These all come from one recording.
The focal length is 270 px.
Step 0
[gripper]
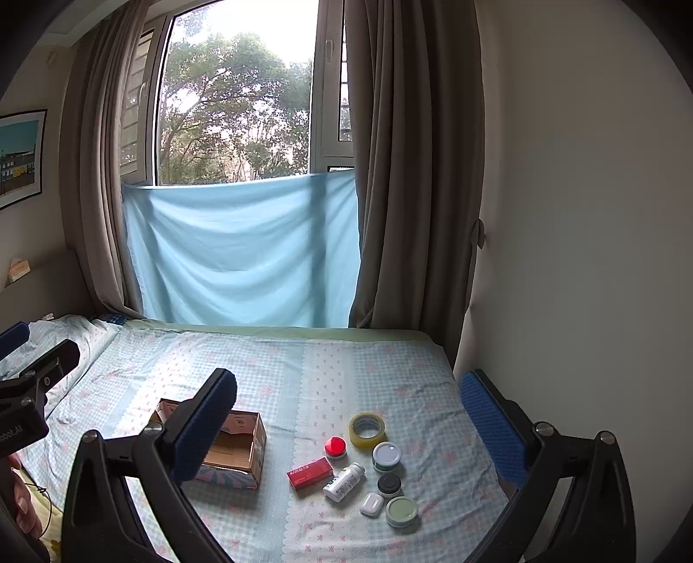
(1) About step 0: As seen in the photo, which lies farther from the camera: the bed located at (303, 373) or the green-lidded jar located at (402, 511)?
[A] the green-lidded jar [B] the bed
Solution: B
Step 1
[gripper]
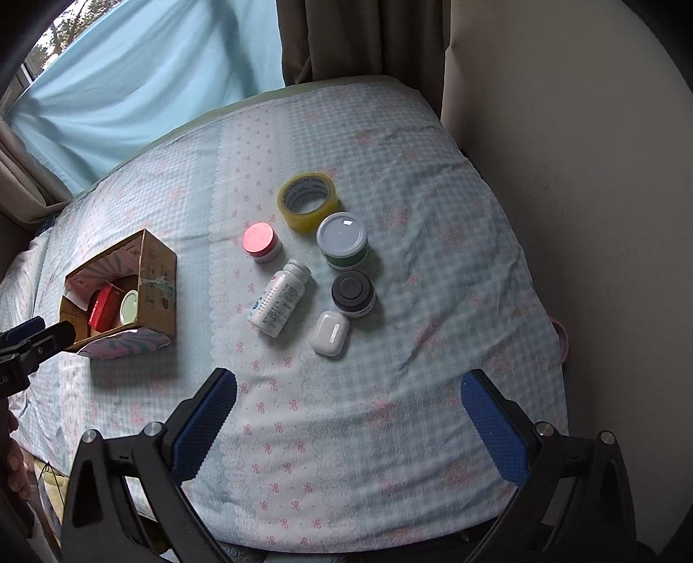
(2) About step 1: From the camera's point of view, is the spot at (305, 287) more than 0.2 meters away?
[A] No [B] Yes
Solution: B
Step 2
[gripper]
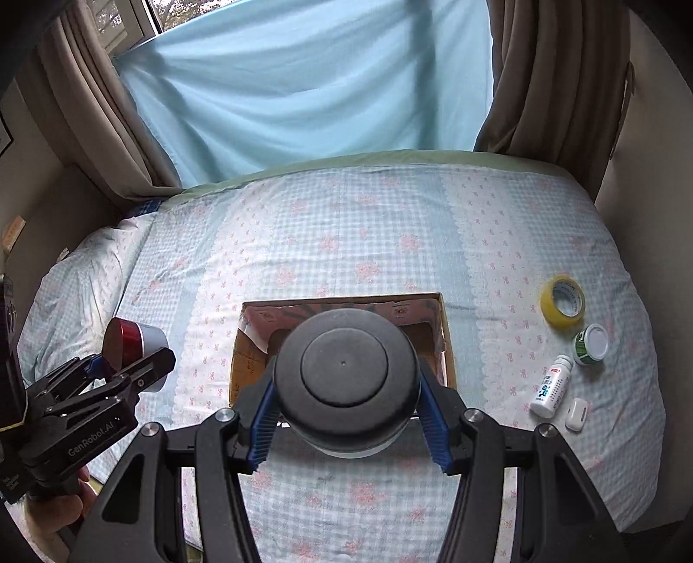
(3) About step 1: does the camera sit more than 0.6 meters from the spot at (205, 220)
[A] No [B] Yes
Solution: A
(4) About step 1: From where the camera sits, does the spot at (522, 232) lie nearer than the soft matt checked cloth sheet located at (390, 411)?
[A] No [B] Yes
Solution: A
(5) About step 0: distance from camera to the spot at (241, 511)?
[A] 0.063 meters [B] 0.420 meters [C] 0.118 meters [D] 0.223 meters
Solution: B
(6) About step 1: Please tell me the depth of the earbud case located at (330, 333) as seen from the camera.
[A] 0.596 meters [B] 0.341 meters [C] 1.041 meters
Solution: B
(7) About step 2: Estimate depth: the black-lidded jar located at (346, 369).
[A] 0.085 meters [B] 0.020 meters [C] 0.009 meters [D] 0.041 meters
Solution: A
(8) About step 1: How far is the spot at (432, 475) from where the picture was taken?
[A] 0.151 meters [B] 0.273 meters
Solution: B
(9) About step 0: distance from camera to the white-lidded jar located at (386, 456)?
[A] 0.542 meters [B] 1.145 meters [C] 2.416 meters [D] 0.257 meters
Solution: A
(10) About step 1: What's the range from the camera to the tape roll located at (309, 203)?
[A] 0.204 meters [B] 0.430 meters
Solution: B
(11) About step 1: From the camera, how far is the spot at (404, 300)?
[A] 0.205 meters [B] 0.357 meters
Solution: B
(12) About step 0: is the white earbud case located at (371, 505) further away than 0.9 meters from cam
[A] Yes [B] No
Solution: B
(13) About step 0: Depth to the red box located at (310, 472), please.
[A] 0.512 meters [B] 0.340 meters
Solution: A
